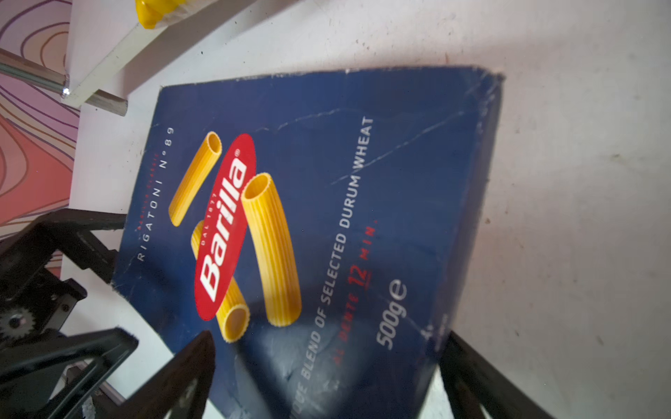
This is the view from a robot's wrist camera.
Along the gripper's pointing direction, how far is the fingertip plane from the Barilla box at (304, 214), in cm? 1.9
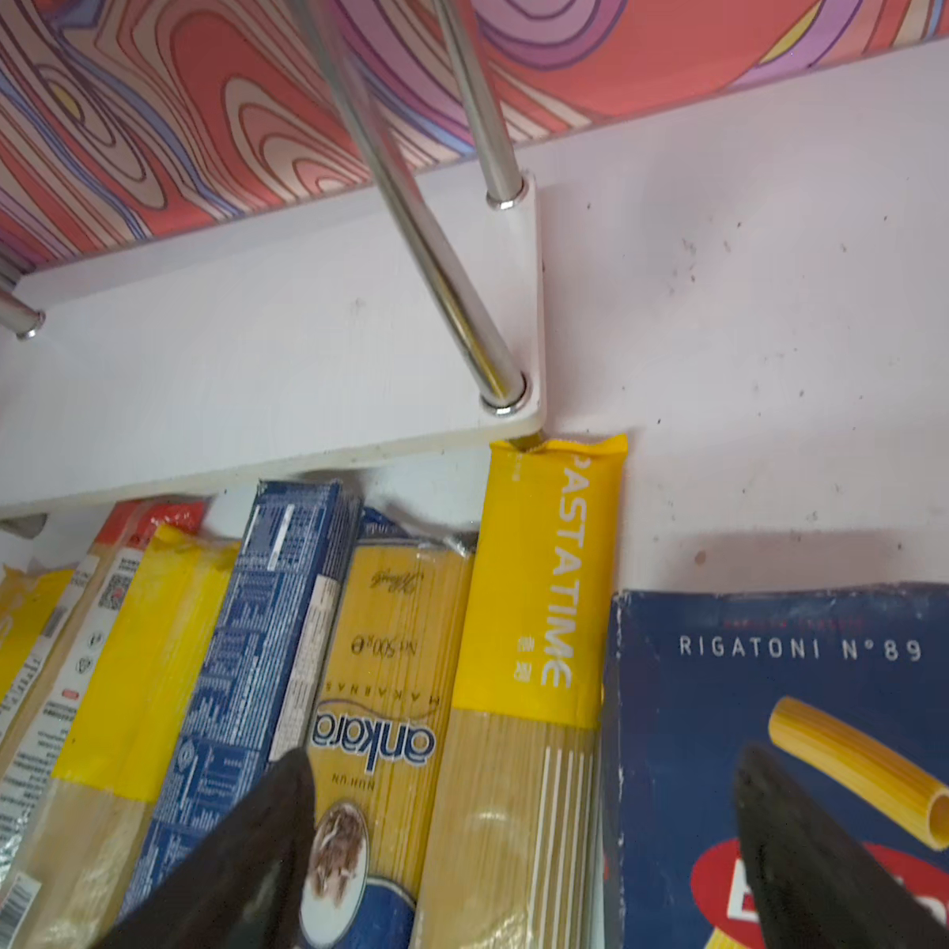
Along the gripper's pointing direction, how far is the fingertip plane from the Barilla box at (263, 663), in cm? 16.8
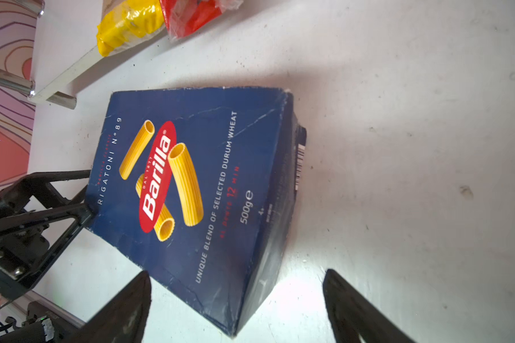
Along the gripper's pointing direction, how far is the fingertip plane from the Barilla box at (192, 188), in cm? 5.7
